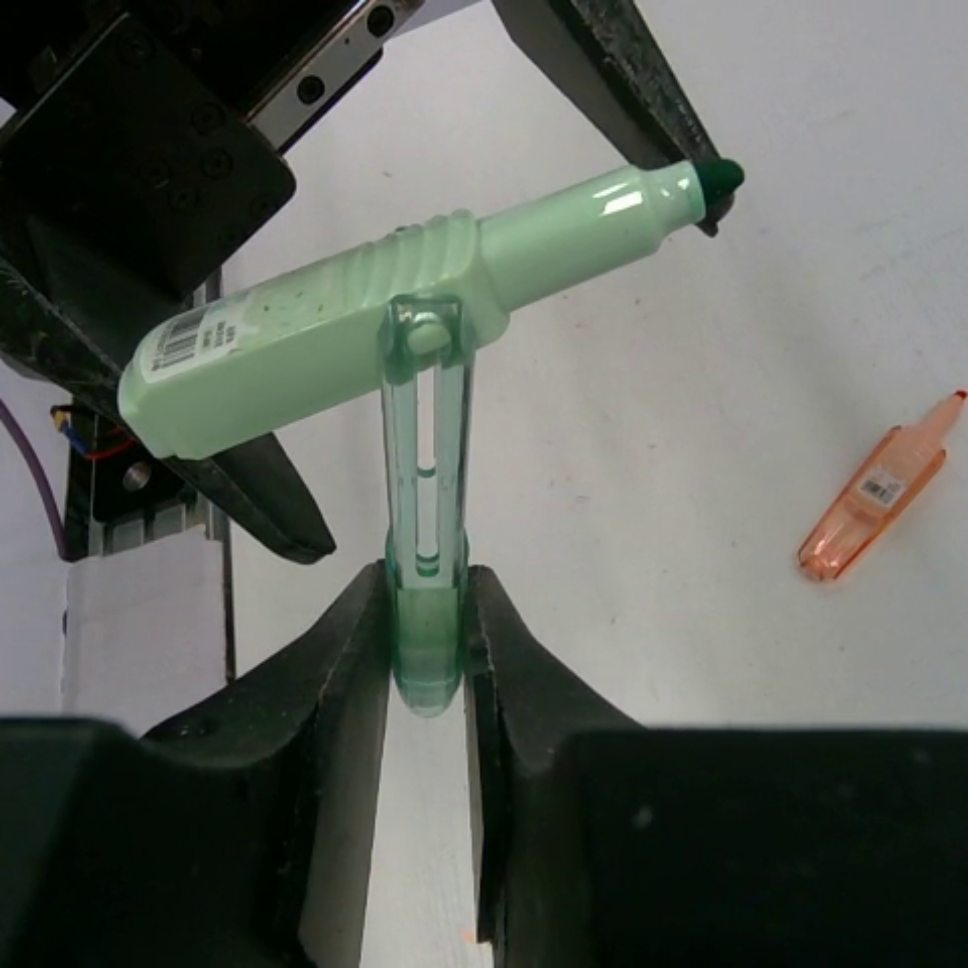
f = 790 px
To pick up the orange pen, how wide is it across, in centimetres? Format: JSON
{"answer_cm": 2.6}
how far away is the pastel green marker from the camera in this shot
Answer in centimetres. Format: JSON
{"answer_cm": 9.3}
